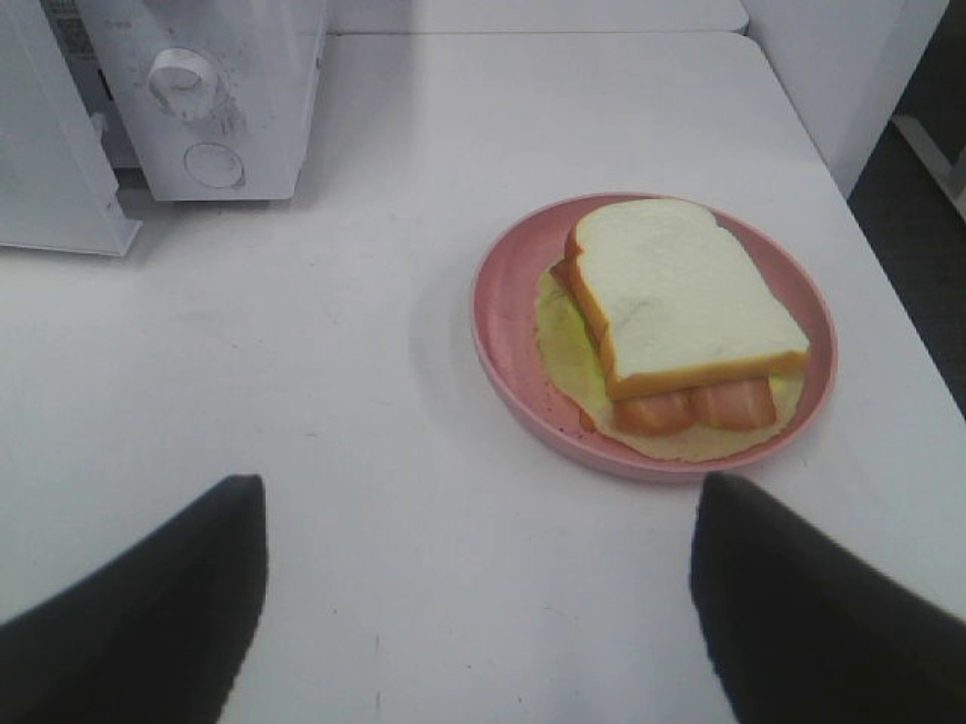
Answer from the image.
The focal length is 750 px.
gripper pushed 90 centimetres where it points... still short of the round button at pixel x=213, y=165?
No.
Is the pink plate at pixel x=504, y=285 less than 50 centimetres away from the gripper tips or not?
Yes.
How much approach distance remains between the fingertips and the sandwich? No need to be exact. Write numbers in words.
Twenty-seven centimetres.
